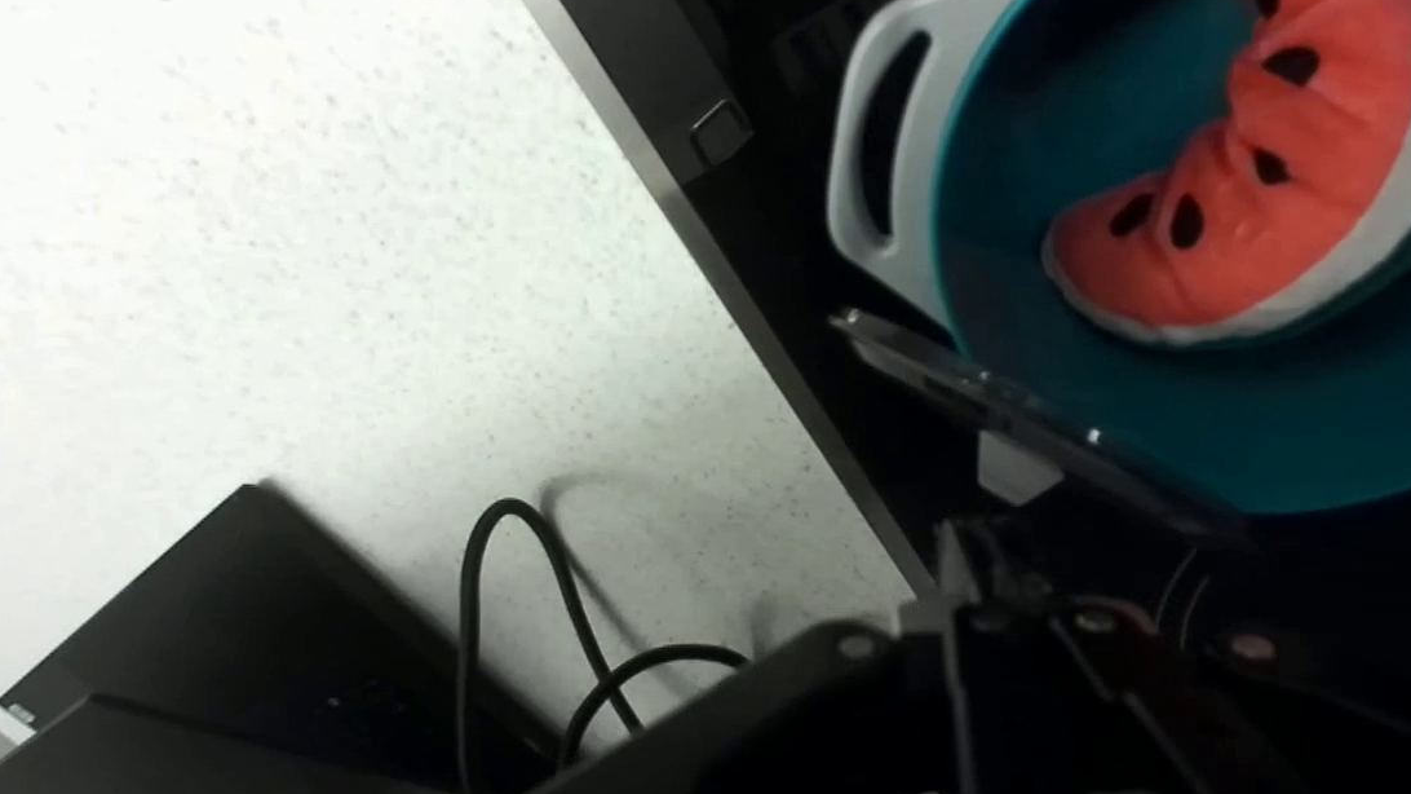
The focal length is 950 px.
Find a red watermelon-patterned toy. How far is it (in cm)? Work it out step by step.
Pixel: (1225, 246)
Edges: (1230, 104), (1396, 250)
Size in the image = sqrt((1396 - 1230)^2 + (250 - 104)^2) = 221 px
True size ≈ 4.1 cm
Depth = focal length * true size / size in the image = 950 * 4.1 / 221 = 17.6 cm
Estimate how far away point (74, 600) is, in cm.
49.7
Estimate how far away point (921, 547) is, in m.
0.319
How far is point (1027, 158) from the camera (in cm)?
22.1
